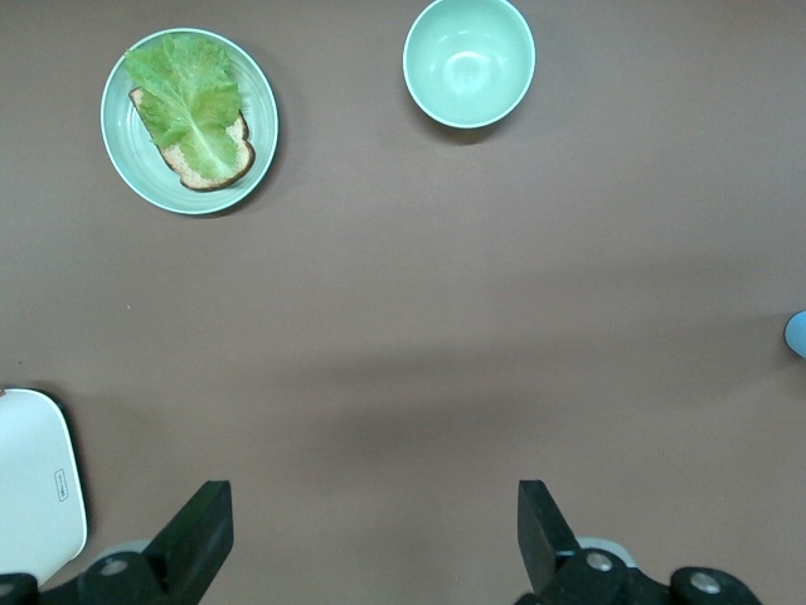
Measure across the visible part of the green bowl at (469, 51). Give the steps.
Actual span ~ 13.8 cm
Opposite edges: (403, 64), (534, 64)
Span in pixels = 534 - 403 = 131 px
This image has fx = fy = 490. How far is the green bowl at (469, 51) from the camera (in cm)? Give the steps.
Depth = focal length * actual span / span in pixels = 490 * 13.8 / 131 = 51.6 cm
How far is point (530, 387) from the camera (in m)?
0.60
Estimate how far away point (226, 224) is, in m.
0.58
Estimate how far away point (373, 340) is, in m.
0.60
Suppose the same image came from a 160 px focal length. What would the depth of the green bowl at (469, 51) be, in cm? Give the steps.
Depth = focal length * actual span / span in pixels = 160 * 13.8 / 131 = 16.9 cm
